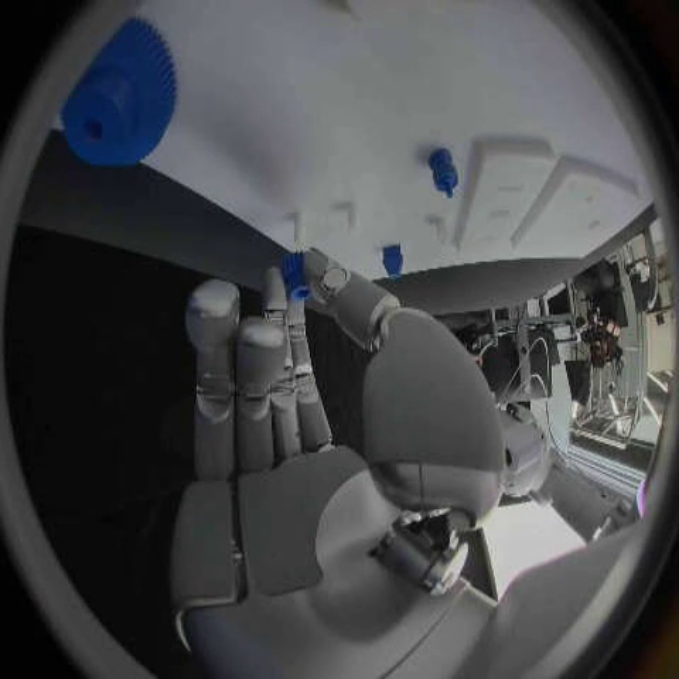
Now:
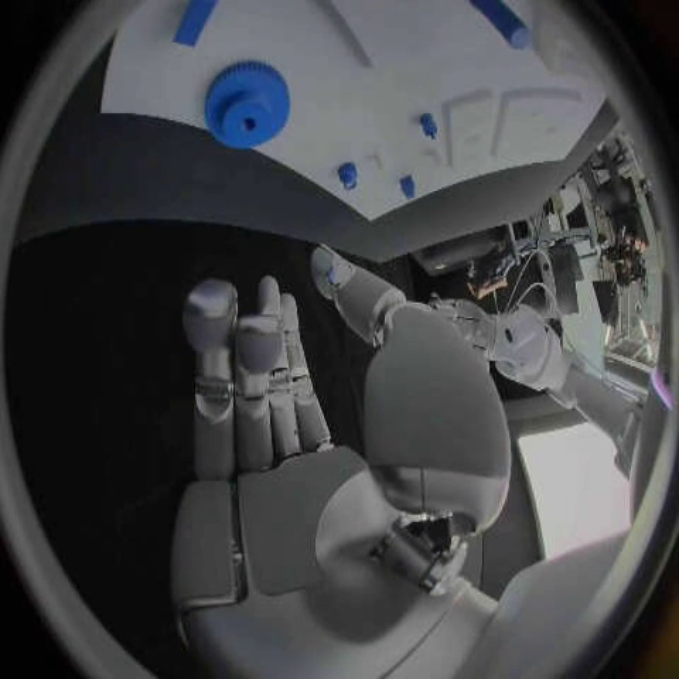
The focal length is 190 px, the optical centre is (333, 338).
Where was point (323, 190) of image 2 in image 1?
[270, 241]
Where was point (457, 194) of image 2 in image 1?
[451, 277]
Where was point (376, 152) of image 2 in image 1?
[350, 199]
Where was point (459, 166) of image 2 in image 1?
[467, 246]
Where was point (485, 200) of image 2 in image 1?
[480, 286]
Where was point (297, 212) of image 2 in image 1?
[239, 263]
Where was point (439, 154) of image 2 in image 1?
[446, 225]
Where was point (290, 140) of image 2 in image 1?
[196, 156]
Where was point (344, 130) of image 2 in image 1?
[290, 148]
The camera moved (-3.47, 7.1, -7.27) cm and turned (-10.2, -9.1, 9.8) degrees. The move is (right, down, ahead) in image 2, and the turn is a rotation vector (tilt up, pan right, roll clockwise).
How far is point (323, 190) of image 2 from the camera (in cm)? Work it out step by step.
Match in image 1: (270, 241)
Lens distortion: too large to triangulate
Estimated depth ≈ 23.5 cm
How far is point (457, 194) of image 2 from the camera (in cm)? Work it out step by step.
Match in image 1: (451, 277)
Lens distortion: too large to triangulate
Estimated depth ≈ 28.9 cm
